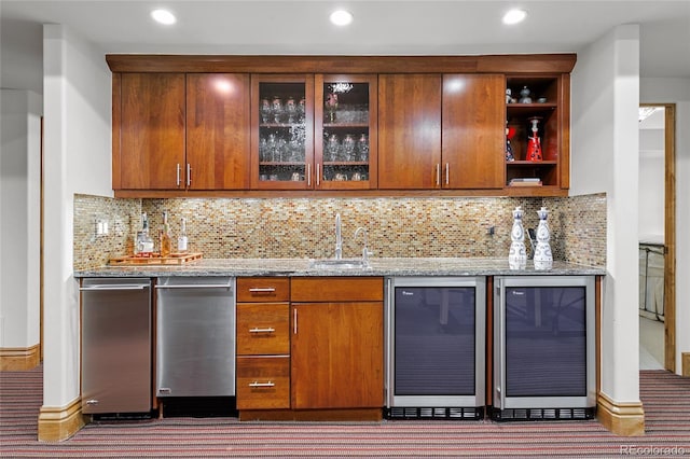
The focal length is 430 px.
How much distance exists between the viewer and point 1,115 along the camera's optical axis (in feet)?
11.9

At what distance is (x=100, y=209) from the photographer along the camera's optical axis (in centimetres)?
291

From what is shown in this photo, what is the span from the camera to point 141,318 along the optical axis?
2619mm

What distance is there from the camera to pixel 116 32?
264 cm

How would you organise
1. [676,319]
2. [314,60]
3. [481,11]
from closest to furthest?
[481,11] → [314,60] → [676,319]

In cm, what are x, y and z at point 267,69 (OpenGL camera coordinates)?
(-54, 112, -298)

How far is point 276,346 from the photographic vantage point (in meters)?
2.66

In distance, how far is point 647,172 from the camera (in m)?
6.04

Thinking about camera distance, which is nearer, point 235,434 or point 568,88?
point 235,434

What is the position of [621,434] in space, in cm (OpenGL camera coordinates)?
(163, -121, -251)

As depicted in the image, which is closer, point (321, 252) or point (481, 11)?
point (481, 11)

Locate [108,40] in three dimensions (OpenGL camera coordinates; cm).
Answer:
(-152, 122, -274)

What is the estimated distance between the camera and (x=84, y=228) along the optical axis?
2715 mm

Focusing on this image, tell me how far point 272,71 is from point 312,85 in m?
0.29

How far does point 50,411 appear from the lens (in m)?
2.48

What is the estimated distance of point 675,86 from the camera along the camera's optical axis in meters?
3.48

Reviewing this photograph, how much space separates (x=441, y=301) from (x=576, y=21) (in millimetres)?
1838

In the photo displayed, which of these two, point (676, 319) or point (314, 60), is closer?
point (314, 60)

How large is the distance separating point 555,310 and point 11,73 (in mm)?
4298

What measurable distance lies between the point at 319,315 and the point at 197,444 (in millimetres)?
995

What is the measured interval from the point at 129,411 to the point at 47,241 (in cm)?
114

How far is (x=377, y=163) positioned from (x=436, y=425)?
5.77 ft

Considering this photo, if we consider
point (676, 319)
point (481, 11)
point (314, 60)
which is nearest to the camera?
point (481, 11)
